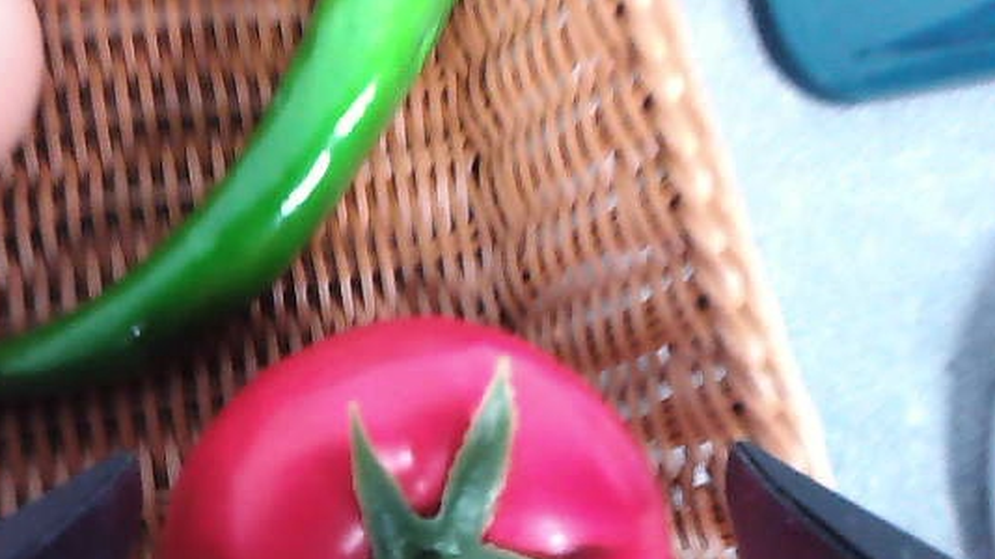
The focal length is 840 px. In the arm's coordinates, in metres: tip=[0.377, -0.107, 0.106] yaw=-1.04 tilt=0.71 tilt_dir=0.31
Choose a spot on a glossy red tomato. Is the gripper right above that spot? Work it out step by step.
Glossy red tomato: at (420, 535)
Spot straight below the gripper: (443, 470)
Error right in the image ≈ -0.003 m
Error up in the image ≈ -0.010 m
Image right, in the arm's axes = (cos(yaw), sin(yaw)) = (cos(-1.04), sin(-1.04)) = (0.506, -0.862)
Image up, in the arm's axes = (-sin(yaw), cos(yaw)) = (0.862, 0.506)
Move = error right × image right + error up × image up = -0.003 × (0.506, -0.862) + (-0.010) × (0.862, 0.506) = (-0.010, -0.002) m
Goal = tip + move = (0.377, -0.107) + (-0.010, -0.002) = (0.367, -0.109) m
Length of the move = √((-0.010)² + (-0.002)²) = 0.010 m
Lined up (within 0.02 m)? 0.010 < 0.02, so yes
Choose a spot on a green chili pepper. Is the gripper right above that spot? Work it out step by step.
Green chili pepper: at (258, 176)
Spot straight below the gripper: (443, 470)
Error right in the image ≈ -0.031 m
Error up in the image ≈ 0.064 m
Image right, in the arm's axes = (cos(yaw), sin(yaw)) = (cos(-1.04), sin(-1.04)) = (0.506, -0.862)
Image up, in the arm's axes = (-sin(yaw), cos(yaw)) = (0.862, 0.506)
Move = error right × image right + error up × image up = -0.031 × (0.506, -0.862) + 0.064 × (0.862, 0.506) = (0.039, 0.059) m
Goal = tip + move = (0.377, -0.107) + (0.039, 0.059) = (0.416, -0.048) m
Length of the move = √(0.039² + 0.059²) = 0.071 m
Lined up (within 0.02 m)? 0.071 ≥ 0.02, so no
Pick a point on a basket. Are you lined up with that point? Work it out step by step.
Basket: at (610, 176)
Spot straight below the gripper: (443, 470)
Error right in the image ≈ 0.042 m
Error up in the image ≈ 0.064 m
Image right, in the arm's axes = (cos(yaw), sin(yaw)) = (cos(-1.04), sin(-1.04)) = (0.506, -0.862)
Image up, in the arm's axes = (-sin(yaw), cos(yaw)) = (0.862, 0.506)
Move = error right × image right + error up × image up = 0.042 × (0.506, -0.862) + 0.064 × (0.862, 0.506) = (0.076, -0.004) m
Goal = tip + move = (0.377, -0.107) + (0.076, -0.004) = (0.453, -0.111) m
Length of the move = √(0.076² + (-0.004)²) = 0.076 m
Lined up (within 0.02 m)? 0.076 ≥ 0.02, so no
